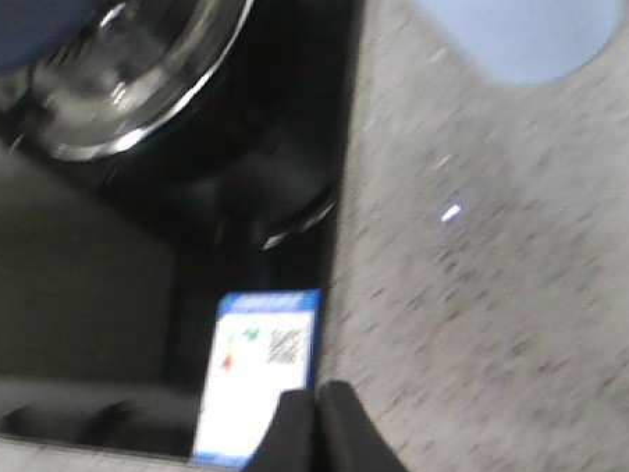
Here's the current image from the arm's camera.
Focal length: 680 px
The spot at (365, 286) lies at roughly 0.255 meters from the camera.
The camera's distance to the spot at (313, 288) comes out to 0.262 meters.
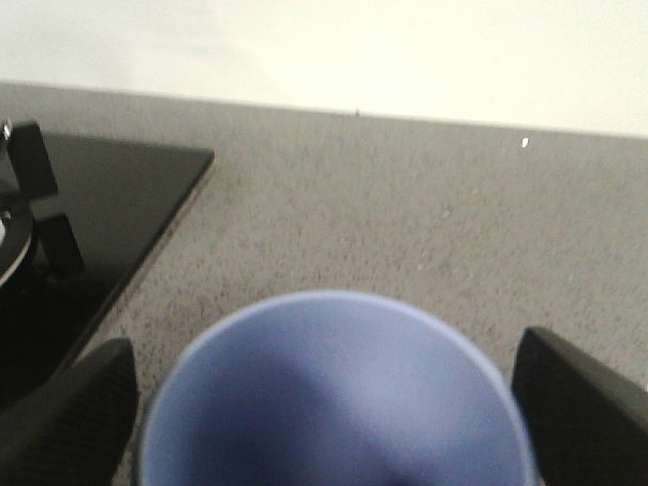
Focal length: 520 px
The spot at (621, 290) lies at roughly 0.308 meters from the camera.
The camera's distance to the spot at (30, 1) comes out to 0.465 meters.
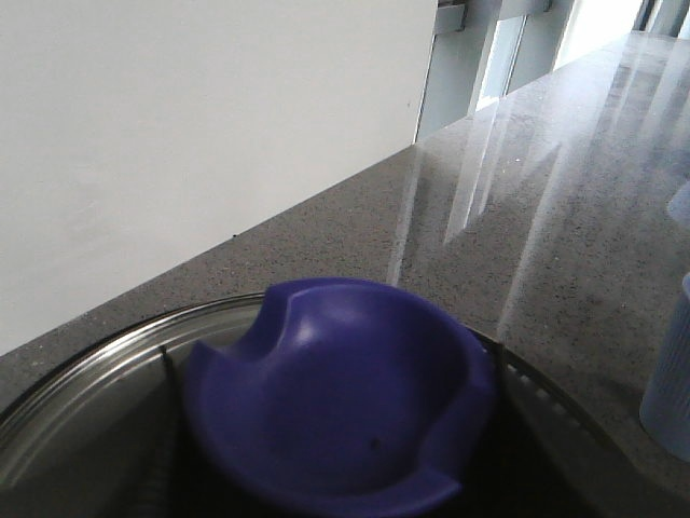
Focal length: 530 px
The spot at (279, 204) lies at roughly 0.534 meters from the camera.
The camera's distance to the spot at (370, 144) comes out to 0.638 meters.
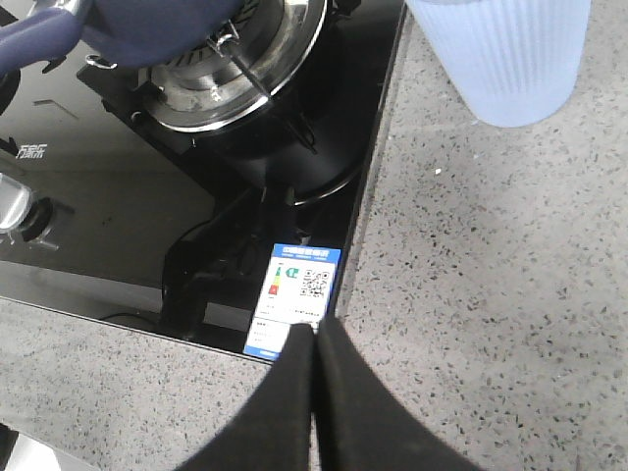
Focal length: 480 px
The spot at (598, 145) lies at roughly 0.235 meters from the camera.
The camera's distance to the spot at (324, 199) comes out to 0.294 meters.
